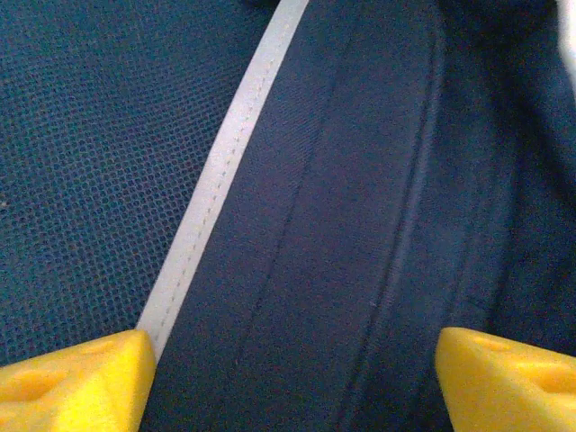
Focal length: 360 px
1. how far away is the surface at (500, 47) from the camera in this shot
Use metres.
0.146 m.
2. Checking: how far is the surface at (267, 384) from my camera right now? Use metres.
It's 0.097 m away.
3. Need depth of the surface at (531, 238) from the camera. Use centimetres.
I'd say 12.6 cm.
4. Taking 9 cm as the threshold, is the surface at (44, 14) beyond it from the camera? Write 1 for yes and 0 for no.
1
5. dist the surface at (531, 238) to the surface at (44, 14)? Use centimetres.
Around 18.4 cm.
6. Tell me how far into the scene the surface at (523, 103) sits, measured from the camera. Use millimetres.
Roughly 139 mm.
